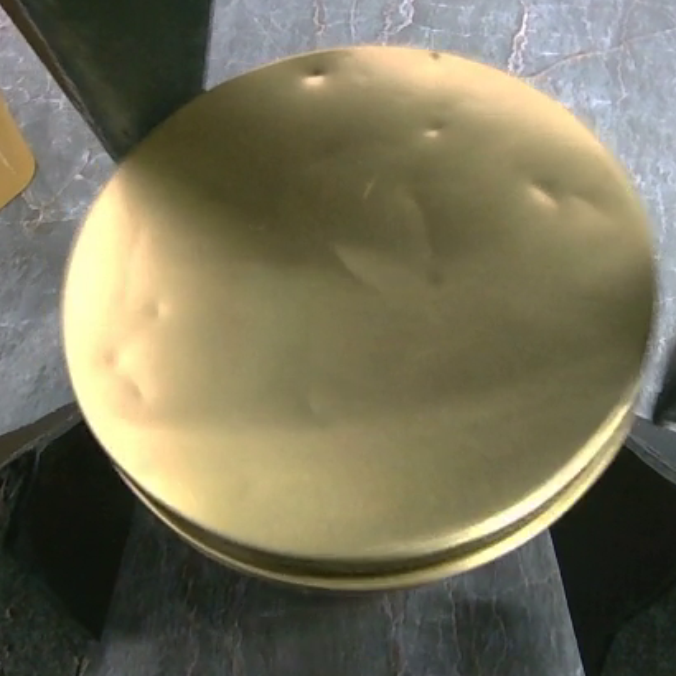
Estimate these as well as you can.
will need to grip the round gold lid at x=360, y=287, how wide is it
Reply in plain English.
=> Width-wise, the round gold lid at x=360, y=287 comes in at 76 mm.
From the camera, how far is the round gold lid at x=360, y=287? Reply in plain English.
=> Judging by eye, the round gold lid at x=360, y=287 is 85 mm from the camera.
